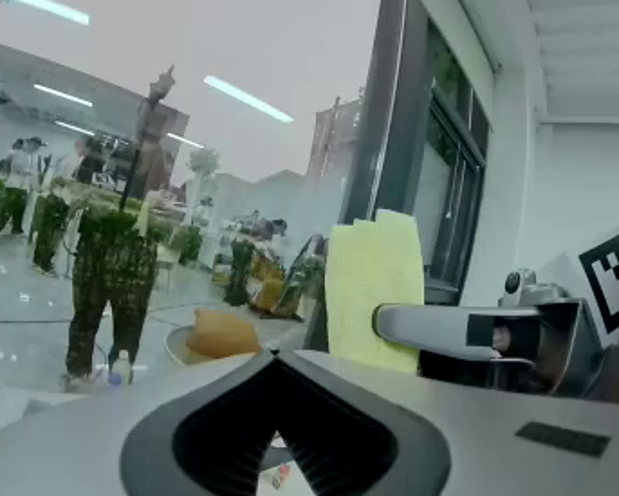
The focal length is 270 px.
Would the spot at pixel x=320, y=62 be more than 60 centimeters from the camera in this shot? Answer yes or no.
Answer: yes
Estimate depth: the spot at pixel x=56, y=298. Answer in centimeters. Digits only.
Answer: 52.3
Does the spot at pixel x=461, y=42 or the spot at pixel x=195, y=318 sit farther from the camera?
Answer: spot at pixel x=461, y=42
At what distance from the camera does the spot at pixel x=482, y=242 appear in centimeters? Digits only.
Answer: 152.1
For this image, determine the depth of the spot at pixel x=316, y=172. Answer in centimeters. Digits only.
Answer: 98.6
what depth is the spot at pixel x=286, y=156 at
Answer in centimeters. Digits only.
Answer: 90.5
Could you tell me how far apart the spot at pixel x=461, y=42 and the spot at pixel x=320, y=62 really are in centimeters? Digits only.
Answer: 73.9
